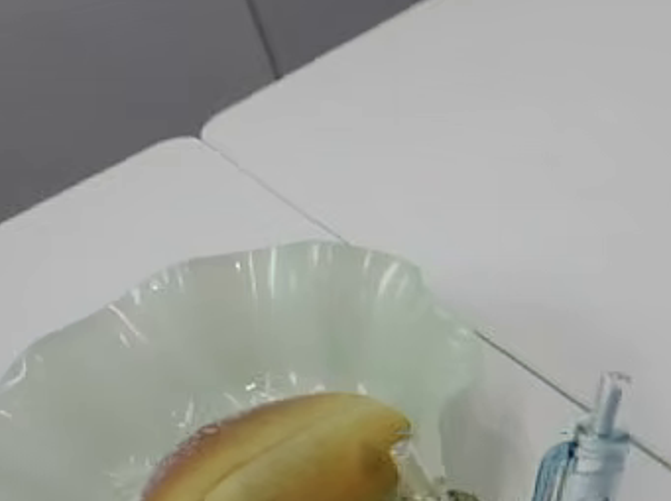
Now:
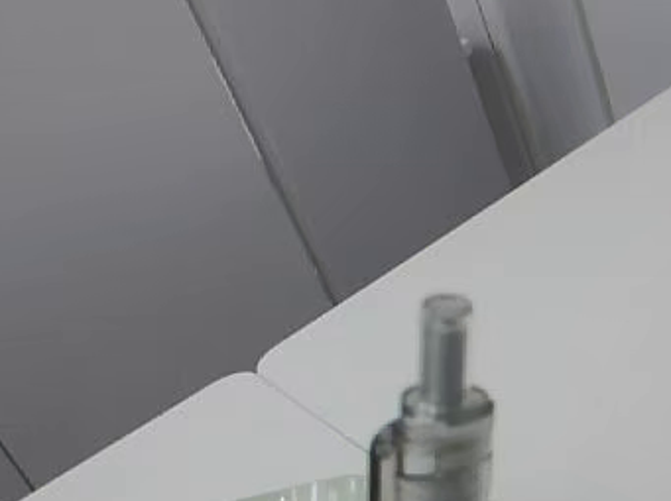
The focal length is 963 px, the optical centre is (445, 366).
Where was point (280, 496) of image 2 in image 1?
[235, 261]
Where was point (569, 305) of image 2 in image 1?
[544, 86]
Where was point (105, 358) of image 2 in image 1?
[25, 115]
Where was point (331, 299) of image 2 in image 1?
[274, 72]
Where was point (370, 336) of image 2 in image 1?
[326, 106]
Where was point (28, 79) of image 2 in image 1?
out of view
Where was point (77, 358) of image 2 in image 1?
out of view
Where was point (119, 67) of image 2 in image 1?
out of view
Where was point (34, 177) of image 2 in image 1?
out of view
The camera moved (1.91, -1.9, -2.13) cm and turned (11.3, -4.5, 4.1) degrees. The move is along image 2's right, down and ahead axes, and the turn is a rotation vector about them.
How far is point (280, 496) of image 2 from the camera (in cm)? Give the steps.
In image 1: (235, 261)
Lens distortion: small
With the camera's turn undone = (235, 261) rotated by (-11.3, 4.5, -4.1) degrees = (313, 464)
Disparity in x = 313 − 280 = 33 px
Pixels from centre = 313 − 445 = -132 px
Depth = (focal length × move right − pixels from centre × move ahead) / disparity = (963 × 1.91 − (-132) × (-2.13)) / 33 = (1839.33 − 281.16) / 33 = 1558.17 / 33 = 47.2 cm
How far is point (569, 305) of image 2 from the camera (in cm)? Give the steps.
In image 1: (544, 86)
Lens distortion: small
With the camera's turn undone = (544, 86) rotated by (-11.3, 4.5, -4.1) degrees = (603, 273)
Disparity in x = 603 − 569 = 34 px
Pixels from centre = 603 − 445 = 158 px
Depth = (focal length × move right − pixels from centre × move ahead) / disparity = (963 × 1.91 − 158 × (-2.13)) / 34 = (1839.33 − (-336.54)) / 34 = 2175.87 / 34 = 64.0 cm
